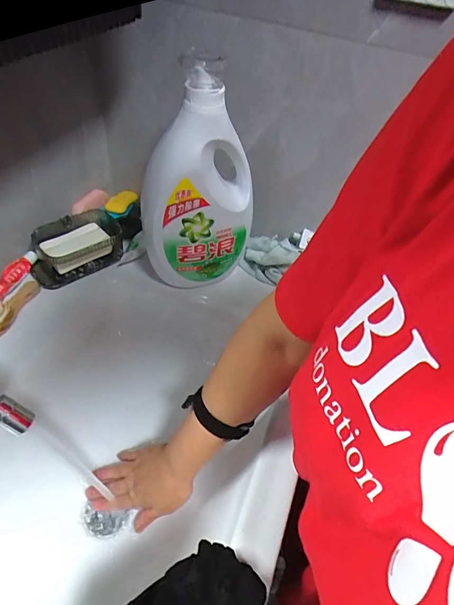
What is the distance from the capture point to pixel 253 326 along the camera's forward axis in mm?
384

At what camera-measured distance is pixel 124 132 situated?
67.0 centimetres

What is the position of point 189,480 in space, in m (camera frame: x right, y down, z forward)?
(-0.047, 0.224, 0.472)

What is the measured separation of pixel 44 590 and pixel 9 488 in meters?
0.129

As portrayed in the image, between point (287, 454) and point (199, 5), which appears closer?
point (287, 454)

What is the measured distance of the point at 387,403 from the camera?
0.189 m

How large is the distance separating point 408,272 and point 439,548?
0.127 meters

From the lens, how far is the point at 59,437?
0.549 metres

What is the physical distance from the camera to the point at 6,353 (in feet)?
1.771

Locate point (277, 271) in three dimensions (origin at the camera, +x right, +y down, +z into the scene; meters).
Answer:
(0.087, -0.054, 0.655)

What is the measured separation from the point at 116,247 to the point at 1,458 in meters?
0.357

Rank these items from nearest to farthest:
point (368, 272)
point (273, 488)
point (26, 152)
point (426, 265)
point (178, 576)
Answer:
point (426, 265) → point (368, 272) → point (178, 576) → point (273, 488) → point (26, 152)

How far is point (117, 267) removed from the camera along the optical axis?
2.171 ft

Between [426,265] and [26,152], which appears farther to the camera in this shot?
[26,152]

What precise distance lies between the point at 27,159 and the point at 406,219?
0.616 metres

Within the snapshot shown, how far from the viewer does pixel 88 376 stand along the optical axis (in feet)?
1.937

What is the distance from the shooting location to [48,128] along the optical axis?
53.5 centimetres

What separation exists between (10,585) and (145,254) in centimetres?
49.3

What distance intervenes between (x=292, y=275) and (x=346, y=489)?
182 mm

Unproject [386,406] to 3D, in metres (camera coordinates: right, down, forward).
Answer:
(0.080, 0.053, 0.189)

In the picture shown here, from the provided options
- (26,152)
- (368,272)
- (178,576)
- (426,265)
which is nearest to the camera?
(426,265)

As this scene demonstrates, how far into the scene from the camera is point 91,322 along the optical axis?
0.611m
